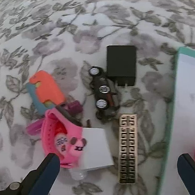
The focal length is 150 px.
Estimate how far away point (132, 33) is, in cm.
23.0
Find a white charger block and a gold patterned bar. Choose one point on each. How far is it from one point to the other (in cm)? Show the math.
White charger block: pixel (97, 149), depth ≈ 14.7 cm
Gold patterned bar: pixel (128, 147), depth ≈ 16.1 cm
Gap in the image plane ≈ 3.3 cm
Depth gap = 16.1 − 14.7 = 1.4 cm
Straight-line distance = √(gap in the image plane² + depth gap²) = √(3.3² + 1.4²) = 3.6 cm
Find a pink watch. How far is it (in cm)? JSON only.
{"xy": [63, 140], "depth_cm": 16.0}
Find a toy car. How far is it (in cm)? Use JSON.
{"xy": [103, 94], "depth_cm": 16.6}
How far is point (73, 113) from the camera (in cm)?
18.1
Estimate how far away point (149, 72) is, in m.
0.21
